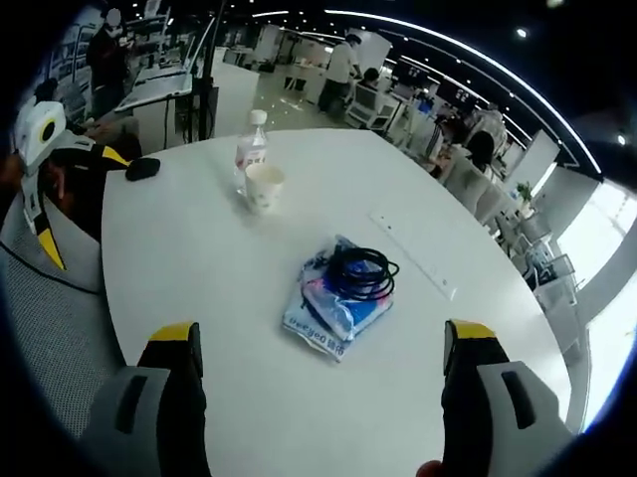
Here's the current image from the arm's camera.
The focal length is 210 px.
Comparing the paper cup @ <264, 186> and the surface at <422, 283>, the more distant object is the surface at <422, 283>.
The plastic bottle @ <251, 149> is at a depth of 33.5 cm.
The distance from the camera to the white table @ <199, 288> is 26.3 cm.
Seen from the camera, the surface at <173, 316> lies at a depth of 22.1 cm.
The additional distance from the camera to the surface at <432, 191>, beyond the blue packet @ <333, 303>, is 49.1 cm.
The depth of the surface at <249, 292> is 28.8 cm.
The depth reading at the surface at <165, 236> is 29.2 cm.
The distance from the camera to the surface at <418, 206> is 62.8 cm.
